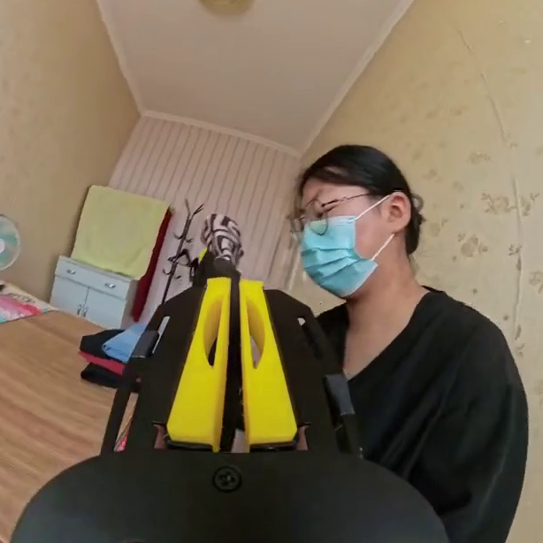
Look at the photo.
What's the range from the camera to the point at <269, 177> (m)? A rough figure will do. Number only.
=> 3.4
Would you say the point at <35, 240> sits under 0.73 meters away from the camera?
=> Nope.
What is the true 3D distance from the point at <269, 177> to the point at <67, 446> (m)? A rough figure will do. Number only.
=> 3.5
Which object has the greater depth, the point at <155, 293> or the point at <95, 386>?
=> point at <155, 293>
